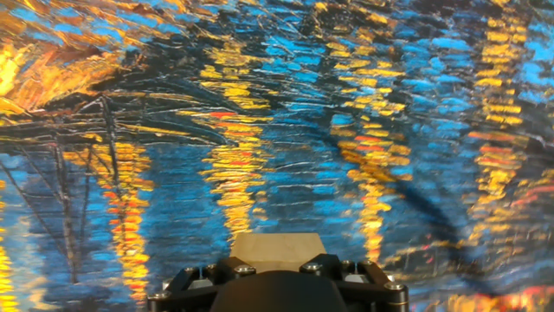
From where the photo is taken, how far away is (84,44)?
359 mm

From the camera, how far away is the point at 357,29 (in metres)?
0.38

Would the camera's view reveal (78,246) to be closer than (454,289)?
Yes

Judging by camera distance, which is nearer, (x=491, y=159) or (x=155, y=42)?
(x=155, y=42)

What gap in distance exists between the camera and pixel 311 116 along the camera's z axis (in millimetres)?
390

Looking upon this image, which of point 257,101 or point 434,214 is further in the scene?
point 434,214

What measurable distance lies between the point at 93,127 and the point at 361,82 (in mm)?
265

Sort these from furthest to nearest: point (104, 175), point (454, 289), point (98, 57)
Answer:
1. point (454, 289)
2. point (104, 175)
3. point (98, 57)

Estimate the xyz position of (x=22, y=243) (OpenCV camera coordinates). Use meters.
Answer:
(-0.257, 0.083, 0.391)

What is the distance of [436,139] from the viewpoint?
1.337ft

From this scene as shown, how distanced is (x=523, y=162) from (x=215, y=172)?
0.33m

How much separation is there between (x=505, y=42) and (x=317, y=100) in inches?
7.81

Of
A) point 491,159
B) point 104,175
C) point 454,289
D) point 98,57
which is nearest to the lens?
point 98,57

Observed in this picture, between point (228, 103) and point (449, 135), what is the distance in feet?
0.75

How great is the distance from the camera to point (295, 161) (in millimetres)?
400

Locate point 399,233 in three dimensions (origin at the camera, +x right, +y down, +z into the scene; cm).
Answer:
(12.9, 7.8, 42.5)

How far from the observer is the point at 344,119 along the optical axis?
394 millimetres

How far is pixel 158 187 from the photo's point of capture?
39.2 cm

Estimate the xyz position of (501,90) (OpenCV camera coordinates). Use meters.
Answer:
(0.227, -0.073, 0.403)

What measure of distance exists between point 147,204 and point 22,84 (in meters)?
0.16

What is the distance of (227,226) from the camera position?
407 millimetres

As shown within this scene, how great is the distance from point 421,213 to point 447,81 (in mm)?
141

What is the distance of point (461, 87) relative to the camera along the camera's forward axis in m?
0.40
